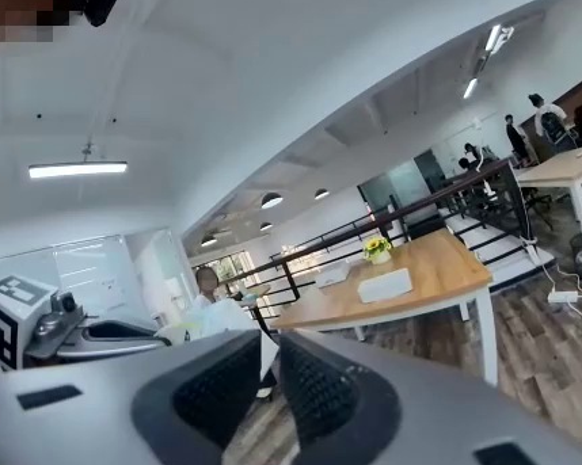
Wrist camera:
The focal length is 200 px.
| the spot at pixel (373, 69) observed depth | 1.61m. |
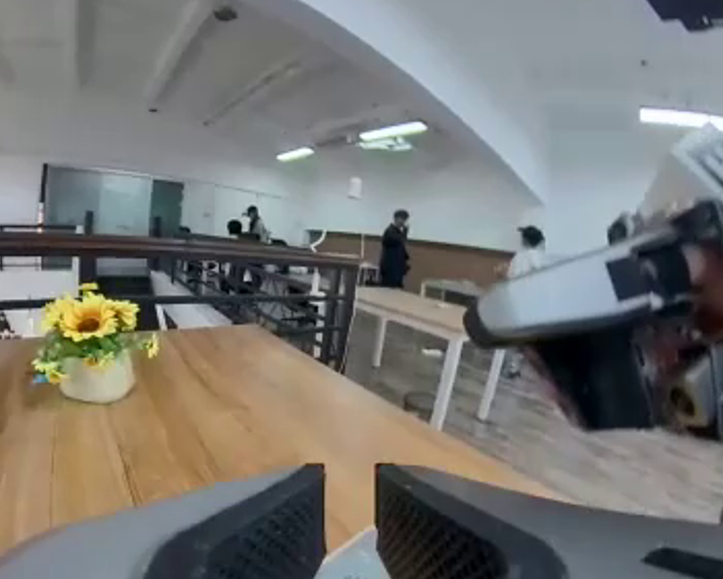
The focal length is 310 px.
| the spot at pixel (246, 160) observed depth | 5.84m. |
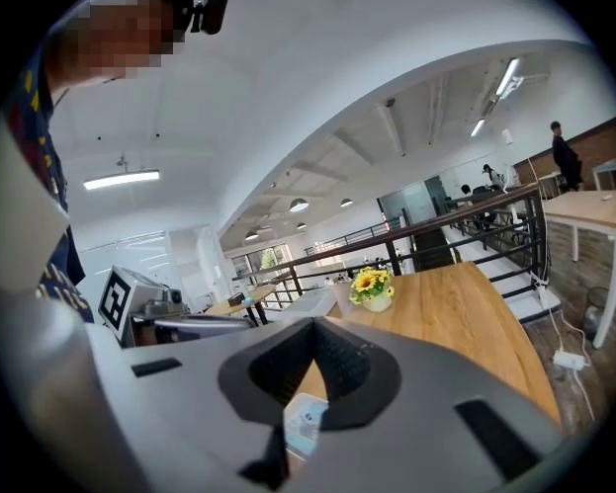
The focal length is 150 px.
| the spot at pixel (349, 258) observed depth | 5.72m. |
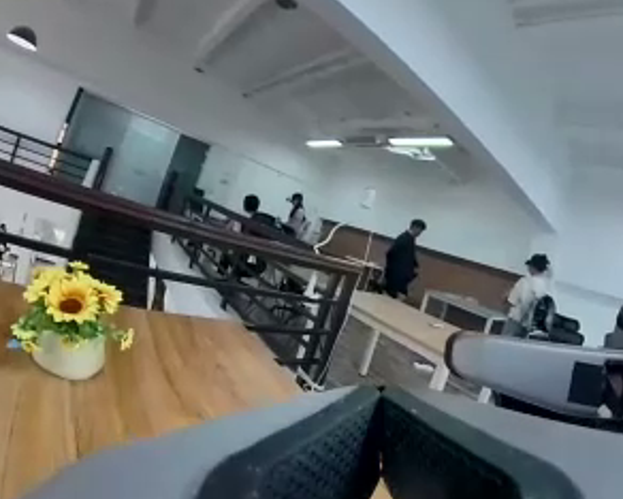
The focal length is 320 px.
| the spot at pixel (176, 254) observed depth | 4.53m. |
